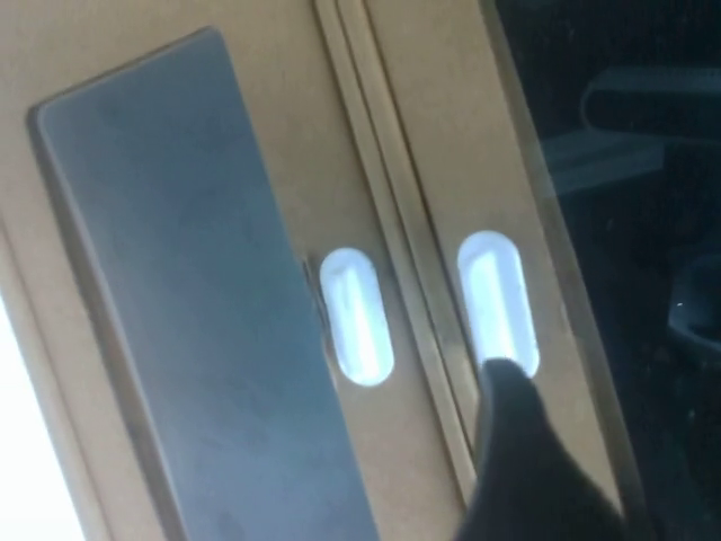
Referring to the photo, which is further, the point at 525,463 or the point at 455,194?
the point at 455,194

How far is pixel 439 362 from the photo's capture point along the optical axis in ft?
0.61

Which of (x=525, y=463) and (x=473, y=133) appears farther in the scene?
(x=473, y=133)

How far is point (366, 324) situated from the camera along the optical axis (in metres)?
0.19

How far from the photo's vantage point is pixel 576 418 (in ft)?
0.58

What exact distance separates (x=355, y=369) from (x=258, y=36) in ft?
0.31

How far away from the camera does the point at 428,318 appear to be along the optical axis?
0.18m

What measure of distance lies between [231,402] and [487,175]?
107mm

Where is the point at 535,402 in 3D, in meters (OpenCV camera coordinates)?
(0.026, 0.017, 0.095)

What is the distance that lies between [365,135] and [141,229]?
0.08 metres

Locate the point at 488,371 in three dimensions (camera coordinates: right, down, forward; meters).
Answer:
(0.022, 0.015, 0.110)

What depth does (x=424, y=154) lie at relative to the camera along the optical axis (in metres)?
0.18

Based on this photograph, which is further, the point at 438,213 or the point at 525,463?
the point at 438,213

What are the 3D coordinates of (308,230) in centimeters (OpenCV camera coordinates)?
(-1.2, -1.4, 19.3)

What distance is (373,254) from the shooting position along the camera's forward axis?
0.616 feet

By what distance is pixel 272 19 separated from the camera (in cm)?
18.4

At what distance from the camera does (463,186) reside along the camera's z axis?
0.17 metres

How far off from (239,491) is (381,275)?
0.09m

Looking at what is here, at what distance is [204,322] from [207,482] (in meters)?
0.06

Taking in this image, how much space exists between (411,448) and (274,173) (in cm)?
8.8

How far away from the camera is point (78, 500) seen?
0.786 feet
